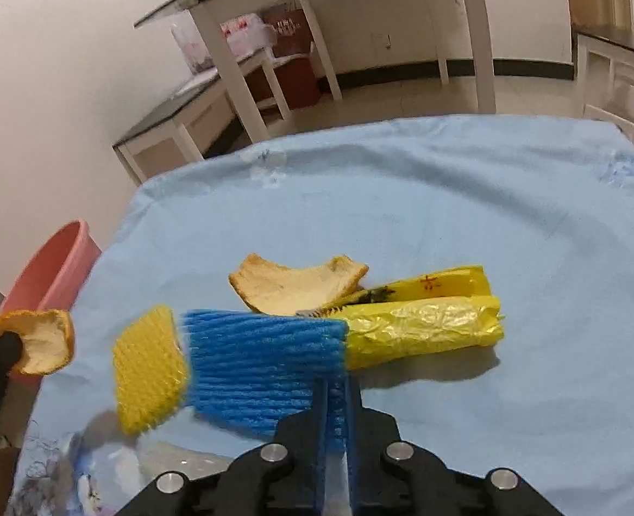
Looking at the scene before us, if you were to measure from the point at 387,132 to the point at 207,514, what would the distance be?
27.1cm

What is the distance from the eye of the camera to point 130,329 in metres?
0.207

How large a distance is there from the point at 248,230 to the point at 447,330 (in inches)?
6.66

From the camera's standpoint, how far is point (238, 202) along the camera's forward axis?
0.278 m

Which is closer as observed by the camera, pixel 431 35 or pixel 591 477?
pixel 591 477

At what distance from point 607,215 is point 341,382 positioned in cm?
18.4

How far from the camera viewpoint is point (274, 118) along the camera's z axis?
1814 millimetres

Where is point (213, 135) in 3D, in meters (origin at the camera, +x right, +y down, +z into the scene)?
(-0.540, -0.650, 1.609)

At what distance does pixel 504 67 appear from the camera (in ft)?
4.808

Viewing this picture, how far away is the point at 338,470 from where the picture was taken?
0.367 feet

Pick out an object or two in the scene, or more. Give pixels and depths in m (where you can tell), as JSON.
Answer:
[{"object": "blue foam net", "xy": [263, 365]}, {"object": "round table", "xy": [584, 240], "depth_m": 0.142}, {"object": "yellow foam net sleeve", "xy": [149, 370]}, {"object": "crumpled yellow plastic bag", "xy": [426, 332], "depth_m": 0.122}]

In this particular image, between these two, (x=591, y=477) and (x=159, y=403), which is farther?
(x=159, y=403)

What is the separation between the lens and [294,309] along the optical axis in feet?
0.536

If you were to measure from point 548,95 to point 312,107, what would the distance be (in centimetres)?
128.7

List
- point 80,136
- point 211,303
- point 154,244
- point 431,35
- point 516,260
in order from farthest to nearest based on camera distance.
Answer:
point 431,35
point 80,136
point 154,244
point 211,303
point 516,260

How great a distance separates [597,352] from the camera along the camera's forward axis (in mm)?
103

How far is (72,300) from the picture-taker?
0.880ft

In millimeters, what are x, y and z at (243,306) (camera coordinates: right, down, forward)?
(-45, 29, 196)
